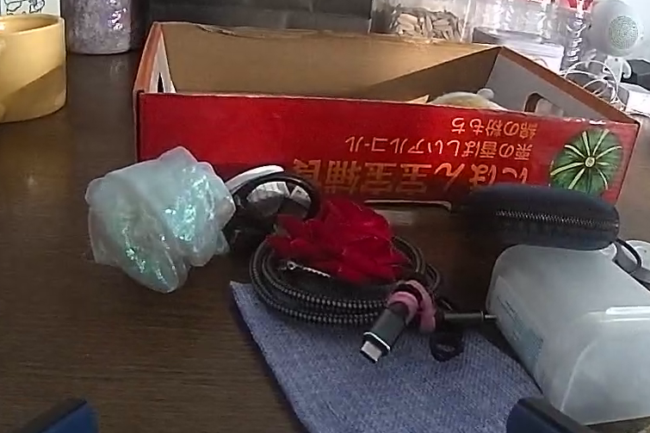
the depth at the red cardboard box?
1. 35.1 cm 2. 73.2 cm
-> 1.
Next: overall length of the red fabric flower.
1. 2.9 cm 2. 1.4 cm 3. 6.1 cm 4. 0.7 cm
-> 3.
